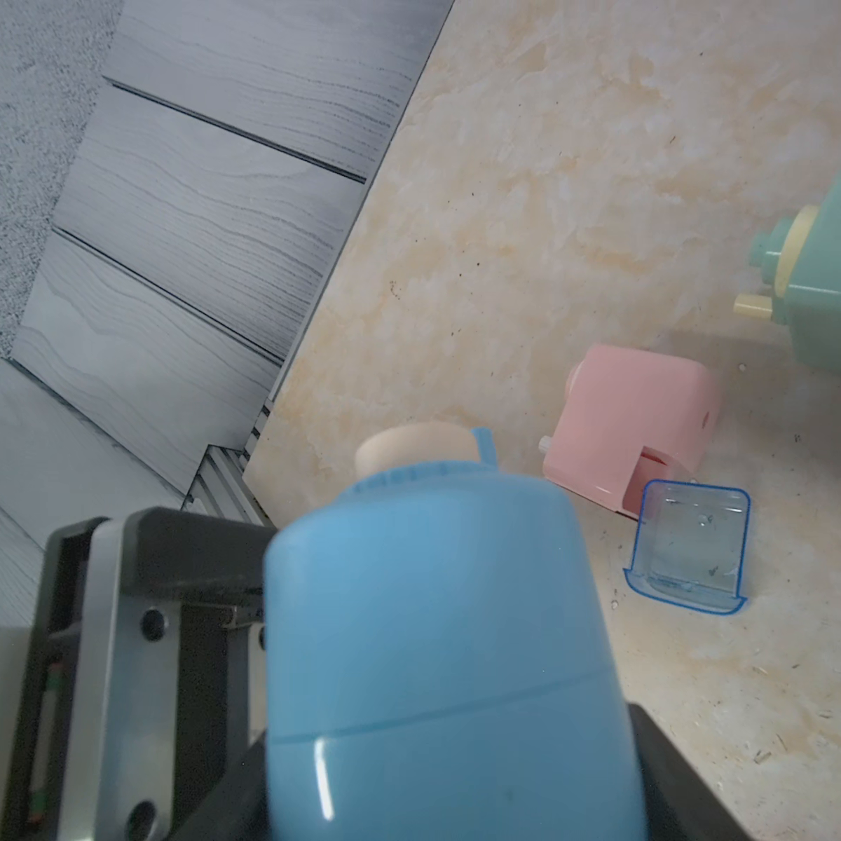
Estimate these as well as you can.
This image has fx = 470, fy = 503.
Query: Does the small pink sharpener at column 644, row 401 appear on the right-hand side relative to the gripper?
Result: Yes
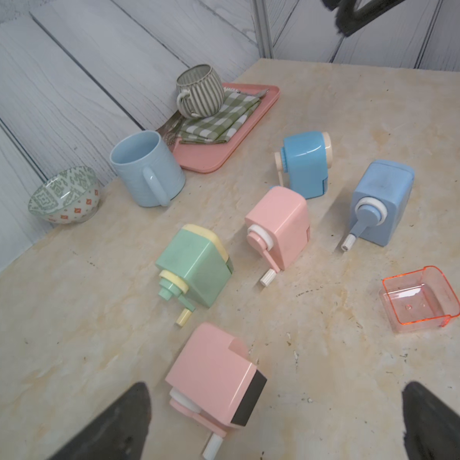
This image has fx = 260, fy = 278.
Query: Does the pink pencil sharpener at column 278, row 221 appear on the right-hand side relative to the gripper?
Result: Yes
